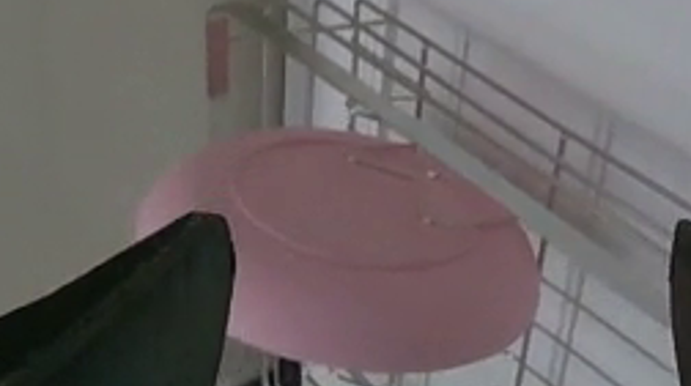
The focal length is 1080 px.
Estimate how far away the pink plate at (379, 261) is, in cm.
50.5
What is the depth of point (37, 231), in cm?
71.0
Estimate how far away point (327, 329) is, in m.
0.443
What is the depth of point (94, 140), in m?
0.708
